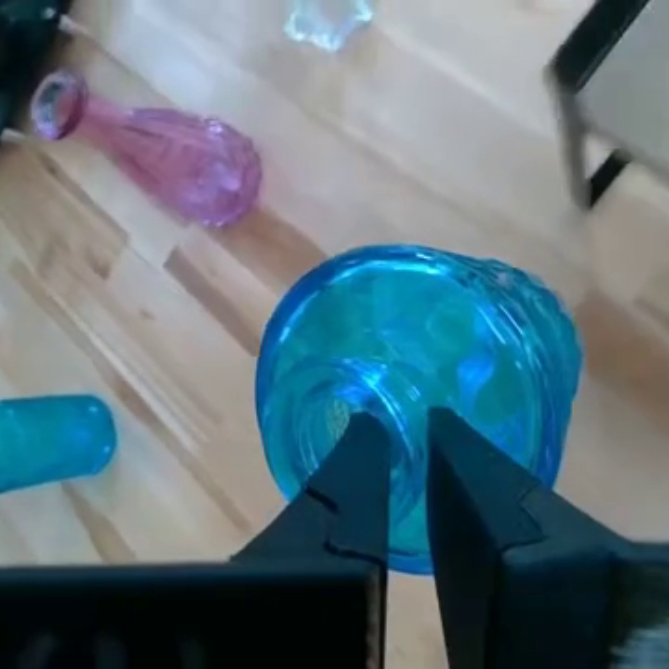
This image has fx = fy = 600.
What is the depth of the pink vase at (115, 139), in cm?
37.5
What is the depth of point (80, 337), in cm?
48.5
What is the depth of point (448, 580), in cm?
7.9
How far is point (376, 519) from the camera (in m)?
0.067
